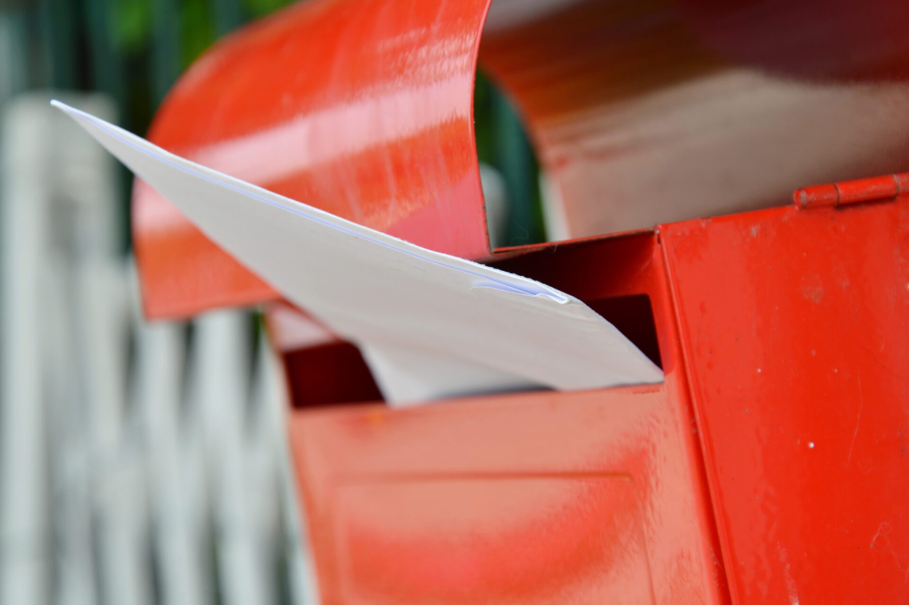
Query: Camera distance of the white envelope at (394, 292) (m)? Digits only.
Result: 0.376
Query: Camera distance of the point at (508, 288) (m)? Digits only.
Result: 0.339
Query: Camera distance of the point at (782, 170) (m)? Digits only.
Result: 0.476
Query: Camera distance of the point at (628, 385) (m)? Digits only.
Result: 0.372
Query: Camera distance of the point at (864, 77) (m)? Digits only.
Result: 0.427
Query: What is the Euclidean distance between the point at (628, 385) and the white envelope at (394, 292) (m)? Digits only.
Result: 0.076
